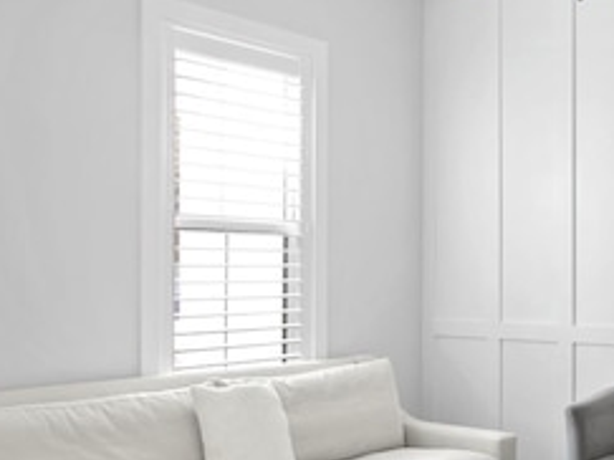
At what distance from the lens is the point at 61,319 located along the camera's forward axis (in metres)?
3.75

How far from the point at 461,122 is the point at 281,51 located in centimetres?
112

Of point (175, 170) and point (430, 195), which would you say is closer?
point (175, 170)

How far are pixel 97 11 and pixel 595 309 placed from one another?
2598 mm

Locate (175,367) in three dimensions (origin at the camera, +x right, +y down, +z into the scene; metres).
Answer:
(-0.54, 0.60, 4.09)

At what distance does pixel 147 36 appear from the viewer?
13.2 ft

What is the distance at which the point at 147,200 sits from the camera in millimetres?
3998

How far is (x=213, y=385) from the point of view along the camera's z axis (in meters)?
3.71

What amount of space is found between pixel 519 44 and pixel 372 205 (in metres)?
1.16

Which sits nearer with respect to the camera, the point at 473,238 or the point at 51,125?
the point at 51,125

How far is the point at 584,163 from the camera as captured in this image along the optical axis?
4.43 meters

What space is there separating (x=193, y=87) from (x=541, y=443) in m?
2.45

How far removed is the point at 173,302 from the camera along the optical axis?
4085 millimetres

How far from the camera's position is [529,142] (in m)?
4.68

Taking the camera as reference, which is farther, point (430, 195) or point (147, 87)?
point (430, 195)

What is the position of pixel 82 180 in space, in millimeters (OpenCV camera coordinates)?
(-849, -186, 3824)

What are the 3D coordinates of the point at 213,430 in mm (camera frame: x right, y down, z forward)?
(-336, 756, 3527)

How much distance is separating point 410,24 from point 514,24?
661 millimetres

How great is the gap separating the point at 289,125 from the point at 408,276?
3.82ft

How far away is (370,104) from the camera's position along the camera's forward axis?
4.95 metres

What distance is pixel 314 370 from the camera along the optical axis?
14.2ft
